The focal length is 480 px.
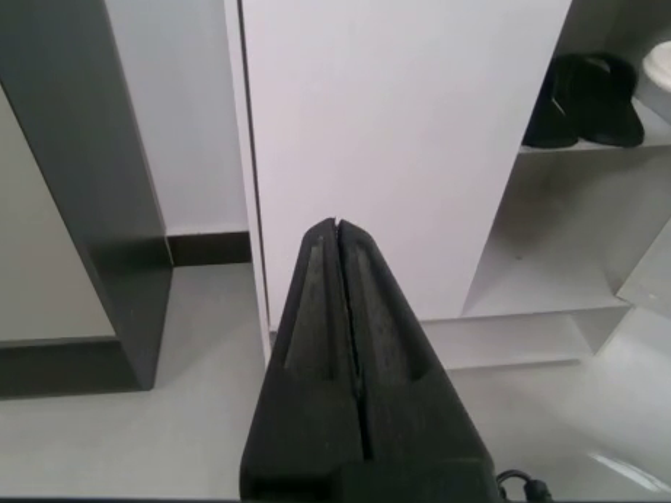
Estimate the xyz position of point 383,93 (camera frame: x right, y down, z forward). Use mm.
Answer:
(42, -143, 437)

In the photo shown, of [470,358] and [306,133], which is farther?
[470,358]

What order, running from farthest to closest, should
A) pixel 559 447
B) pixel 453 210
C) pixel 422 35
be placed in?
pixel 559 447
pixel 453 210
pixel 422 35

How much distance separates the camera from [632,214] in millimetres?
698

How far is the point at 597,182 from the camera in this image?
77.4 centimetres

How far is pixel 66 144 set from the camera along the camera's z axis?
0.486 m

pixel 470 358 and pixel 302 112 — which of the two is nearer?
pixel 302 112

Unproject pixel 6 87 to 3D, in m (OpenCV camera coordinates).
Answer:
(-0.283, -0.141, 0.387)

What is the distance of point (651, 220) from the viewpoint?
0.664m

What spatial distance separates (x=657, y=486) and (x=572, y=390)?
0.159 m

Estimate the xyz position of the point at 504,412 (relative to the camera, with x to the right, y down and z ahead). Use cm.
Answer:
(26.1, 25.2, 76.0)

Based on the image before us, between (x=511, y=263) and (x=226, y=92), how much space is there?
0.515 metres

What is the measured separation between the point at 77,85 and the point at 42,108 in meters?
0.099

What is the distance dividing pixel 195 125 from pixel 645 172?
654 millimetres

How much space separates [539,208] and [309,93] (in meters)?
0.568

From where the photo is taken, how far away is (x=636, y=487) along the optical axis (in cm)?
69.5

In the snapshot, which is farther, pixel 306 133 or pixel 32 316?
pixel 32 316

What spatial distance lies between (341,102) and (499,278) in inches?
16.91

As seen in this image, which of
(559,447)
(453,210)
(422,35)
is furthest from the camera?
(559,447)

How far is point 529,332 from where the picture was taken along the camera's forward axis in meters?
0.823

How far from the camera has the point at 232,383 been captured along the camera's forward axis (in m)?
0.755

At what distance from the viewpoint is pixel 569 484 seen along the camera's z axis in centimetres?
69.3

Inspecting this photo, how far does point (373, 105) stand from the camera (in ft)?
1.457
